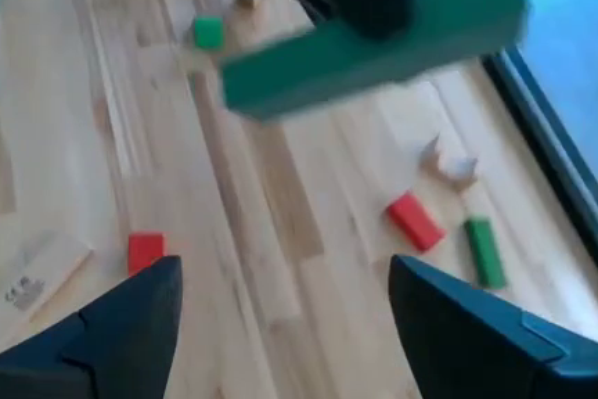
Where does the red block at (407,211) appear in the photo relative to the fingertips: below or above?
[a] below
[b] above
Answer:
b
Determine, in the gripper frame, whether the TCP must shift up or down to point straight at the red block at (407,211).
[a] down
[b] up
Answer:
a
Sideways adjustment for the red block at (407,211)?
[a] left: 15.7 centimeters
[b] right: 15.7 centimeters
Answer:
b
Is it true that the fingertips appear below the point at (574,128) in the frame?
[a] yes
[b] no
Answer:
a
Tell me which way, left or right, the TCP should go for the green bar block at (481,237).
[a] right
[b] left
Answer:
a
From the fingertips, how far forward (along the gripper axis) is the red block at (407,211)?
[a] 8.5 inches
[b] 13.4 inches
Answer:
b
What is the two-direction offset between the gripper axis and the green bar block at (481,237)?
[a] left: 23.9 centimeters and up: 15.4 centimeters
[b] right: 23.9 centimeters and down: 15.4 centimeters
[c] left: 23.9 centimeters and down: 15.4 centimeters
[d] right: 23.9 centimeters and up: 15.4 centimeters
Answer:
b
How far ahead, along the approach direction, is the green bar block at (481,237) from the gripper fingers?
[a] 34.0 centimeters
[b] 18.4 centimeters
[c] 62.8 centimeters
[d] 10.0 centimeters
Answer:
a
